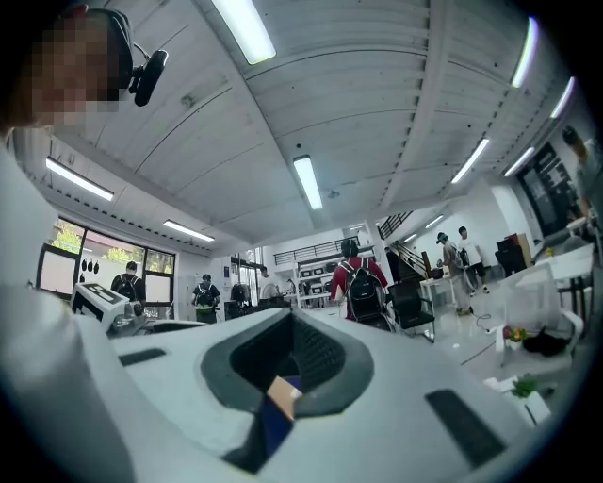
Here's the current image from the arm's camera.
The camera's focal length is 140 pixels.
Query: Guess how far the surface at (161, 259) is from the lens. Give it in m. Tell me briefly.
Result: Looks like 3.22 m.
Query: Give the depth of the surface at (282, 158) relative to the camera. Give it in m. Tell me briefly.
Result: Roughly 1.55 m.
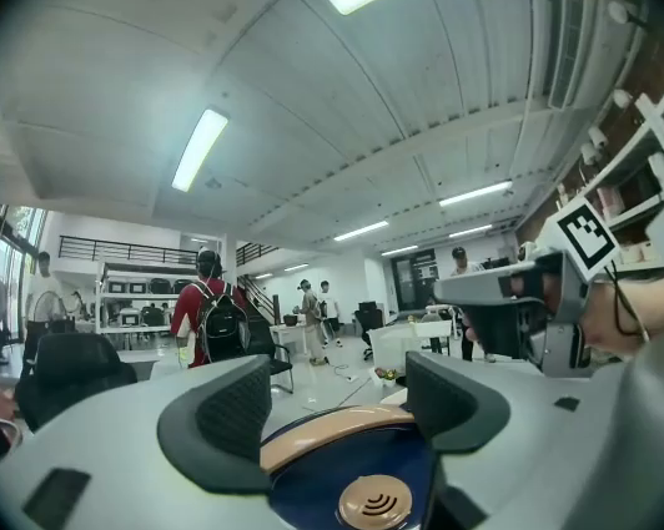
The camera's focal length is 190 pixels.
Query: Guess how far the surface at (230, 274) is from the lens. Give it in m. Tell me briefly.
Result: Looks like 3.32 m.
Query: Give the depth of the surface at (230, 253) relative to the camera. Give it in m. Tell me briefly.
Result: Roughly 3.44 m.
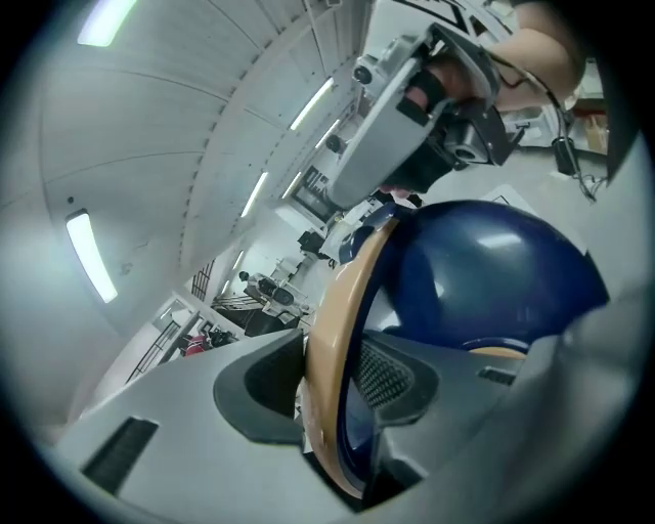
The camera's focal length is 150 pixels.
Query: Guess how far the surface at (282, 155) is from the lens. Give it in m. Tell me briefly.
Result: Looks like 3.72 m.
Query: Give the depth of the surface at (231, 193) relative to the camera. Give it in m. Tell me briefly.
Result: Roughly 2.92 m.
